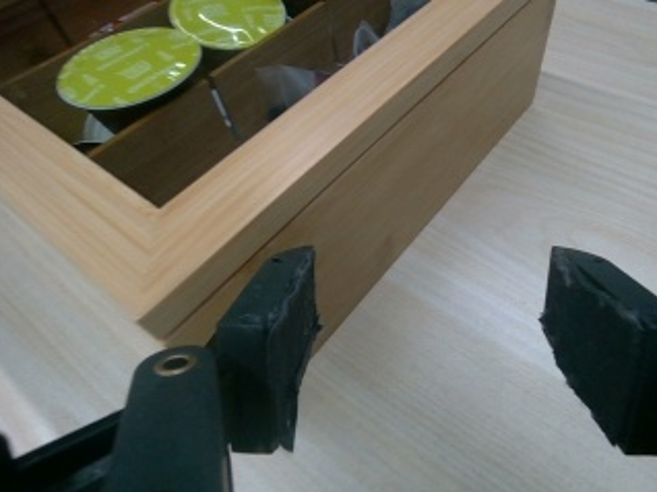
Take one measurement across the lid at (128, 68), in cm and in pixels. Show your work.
True size ≈ 5.2 cm
Edge pixels: (59, 88), (198, 48)
Apparent size = sqrt((198 - 59)^2 + (88 - 48)^2) = 145 px
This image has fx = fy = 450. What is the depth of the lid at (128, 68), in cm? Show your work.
Distance = focal length * true size / apparent size = 450 * 5.2 / 145 = 16.1 cm
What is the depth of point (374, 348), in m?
0.18
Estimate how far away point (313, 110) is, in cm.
14.1
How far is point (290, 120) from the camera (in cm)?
13.8
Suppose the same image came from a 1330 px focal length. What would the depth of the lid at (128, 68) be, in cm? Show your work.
Distance = focal length * true size / apparent size = 1330 * 5.2 / 145 = 47.7 cm
